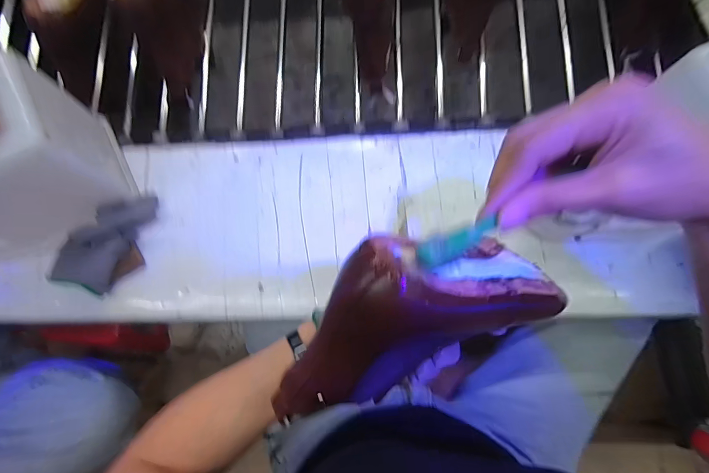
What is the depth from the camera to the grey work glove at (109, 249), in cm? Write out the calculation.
Edges: (151, 194), (92, 293)
True size parallel to the image plane: about 14.7 cm
Size in the image = sqrt((151 - 92)^2 + (293 - 194)^2) = 115 px
Focal length: about 380 px
Distance = focal length * true size / size in the image = 380 * 14.7 / 115 = 48.6 cm
